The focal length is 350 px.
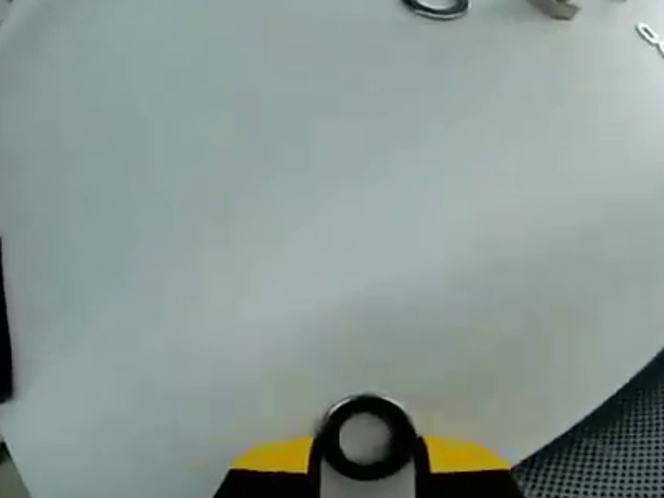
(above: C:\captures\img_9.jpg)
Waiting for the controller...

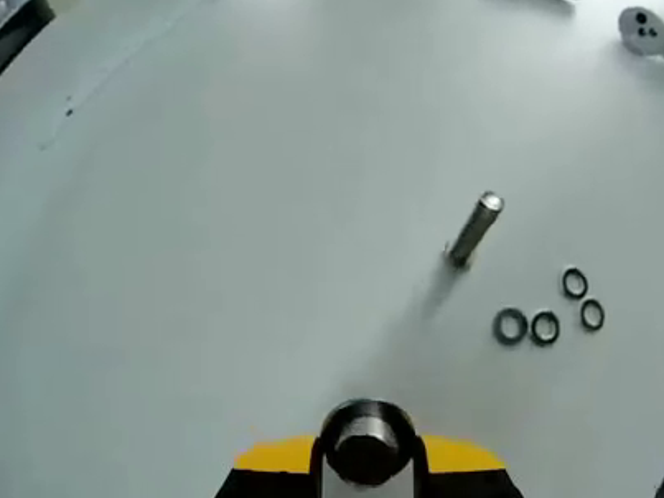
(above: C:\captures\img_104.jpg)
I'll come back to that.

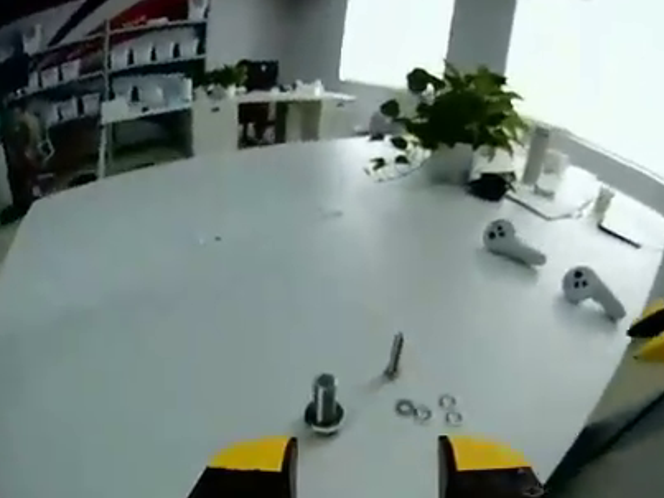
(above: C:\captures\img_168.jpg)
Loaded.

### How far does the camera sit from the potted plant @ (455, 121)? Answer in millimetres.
Approximately 881 millimetres.

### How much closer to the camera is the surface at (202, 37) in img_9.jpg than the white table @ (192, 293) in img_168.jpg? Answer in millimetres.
308 millimetres.

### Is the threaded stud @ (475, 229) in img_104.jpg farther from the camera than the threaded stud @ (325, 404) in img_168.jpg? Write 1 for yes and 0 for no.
0

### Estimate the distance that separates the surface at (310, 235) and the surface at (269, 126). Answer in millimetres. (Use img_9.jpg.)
Approximately 53 millimetres.

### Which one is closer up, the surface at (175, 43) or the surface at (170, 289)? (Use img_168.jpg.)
The surface at (170, 289).

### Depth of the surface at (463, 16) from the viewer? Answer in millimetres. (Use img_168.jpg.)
Approximately 2294 millimetres.

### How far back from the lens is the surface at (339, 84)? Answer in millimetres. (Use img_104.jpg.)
Approximately 229 millimetres.

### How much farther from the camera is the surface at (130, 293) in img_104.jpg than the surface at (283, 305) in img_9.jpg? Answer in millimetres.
57 millimetres.

